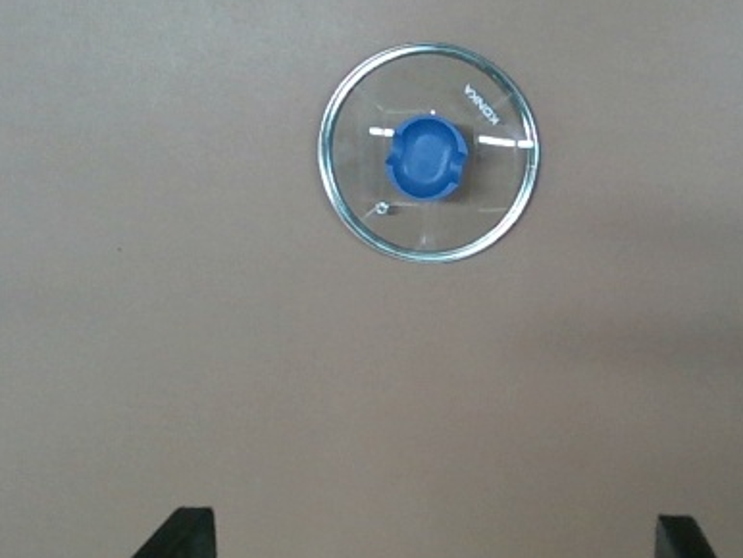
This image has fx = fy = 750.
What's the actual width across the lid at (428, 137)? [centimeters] 17.4 cm
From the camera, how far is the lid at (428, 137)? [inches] 20.6 in
